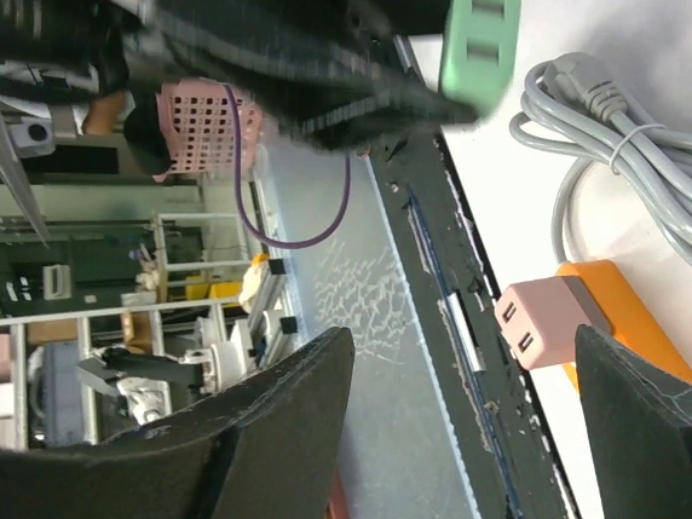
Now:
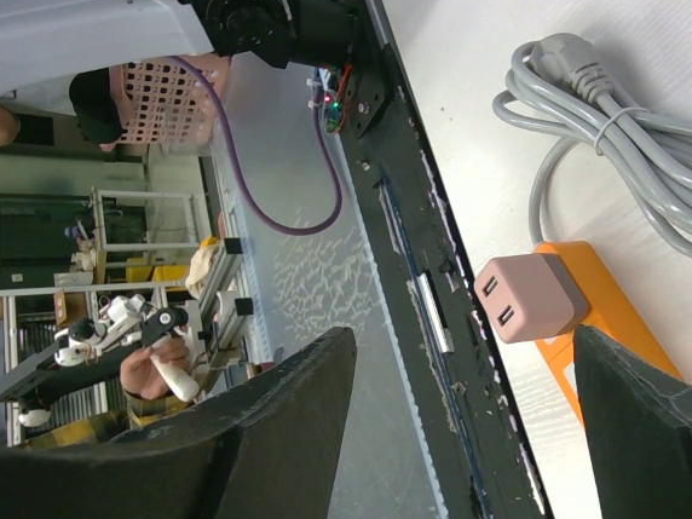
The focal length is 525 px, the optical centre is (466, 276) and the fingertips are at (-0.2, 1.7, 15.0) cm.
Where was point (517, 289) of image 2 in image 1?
[535, 316]
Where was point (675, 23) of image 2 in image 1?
[689, 36]
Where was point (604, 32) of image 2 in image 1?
[618, 48]
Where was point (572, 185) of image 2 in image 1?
[595, 204]
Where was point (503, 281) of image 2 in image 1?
[521, 307]
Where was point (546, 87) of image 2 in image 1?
[558, 109]
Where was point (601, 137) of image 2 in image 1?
[616, 156]
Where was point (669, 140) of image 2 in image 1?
[687, 157]
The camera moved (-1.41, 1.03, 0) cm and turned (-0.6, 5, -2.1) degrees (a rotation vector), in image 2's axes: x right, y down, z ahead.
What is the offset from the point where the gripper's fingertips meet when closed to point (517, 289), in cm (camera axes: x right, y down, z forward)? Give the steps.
Same point in image 1: (535, 316)
Lens distortion: small
Corrected for the turn = (535, 316) rotated by (0.6, -5, 2.1) degrees = (487, 312)
Shift in x = 487 - 517 = -30 px
Pixels from centre = 487 - 466 = 21 px
Depth = (focal length × move right - pixels from centre × move ahead) / shift = (525 × (-1.41) - 21 × 0) / (-30) = (-740.25 - 0) / (-30) = -740.25 / (-30) = 24.7 cm
Right of the camera = (x - centre x) × depth / focal length = (517 - 466) × 24.7 / 525 = 2.4 cm
Down from the camera = (y - centre y) × depth / focal length = (289 - 276) × 24.7 / 525 = 0.6 cm
From the fingertips = (right, down, depth) - fingertips = (2.4, 0.6, 24.7) - (-0.2, 1.7, 15.0) = (2.6, -1.1, 9.7) cm
If I closed now, would that point be between the fingertips? no
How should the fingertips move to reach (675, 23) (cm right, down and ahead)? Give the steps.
Same point in image 1: (689, 36)
Lens distortion: small
Corrected for the turn = (689, 36) rotated by (0.6, -5, 2.1) degrees = (646, 45)
Shift in x = 646 - 675 = -29 px
Pixels from centre = 646 - 466 = 180 px
Depth = (focal length × move right - pixels from centre × move ahead) / shift = (525 × (-1.41) - 180 × 0) / (-29) = (-740.25 - 0) / (-29) = -740.25 / (-29) = 25.5 cm
Right of the camera ≈ 10.3 cm
Down from the camera ≈ -12.4 cm
From the fingertips = (right, down, depth) - fingertips = (10.3, -12.4, 25.5) - (-0.2, 1.7, 15.0) = (10.5, -14.1, 10.5) cm
If I closed now, would that point be between the fingertips? no
